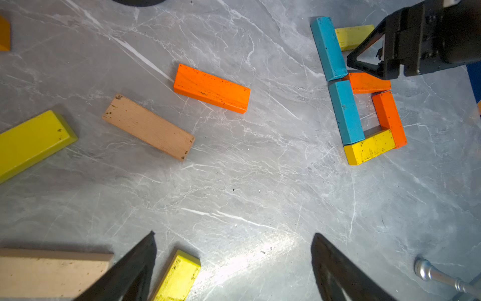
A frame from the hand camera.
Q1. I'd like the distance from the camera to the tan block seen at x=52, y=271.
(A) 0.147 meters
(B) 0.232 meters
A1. (A) 0.147 meters

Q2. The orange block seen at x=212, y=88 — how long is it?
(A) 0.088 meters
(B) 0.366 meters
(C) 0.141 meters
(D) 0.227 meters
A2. (A) 0.088 meters

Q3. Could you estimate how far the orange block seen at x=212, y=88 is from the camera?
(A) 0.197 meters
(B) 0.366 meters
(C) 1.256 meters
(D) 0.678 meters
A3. (A) 0.197 meters

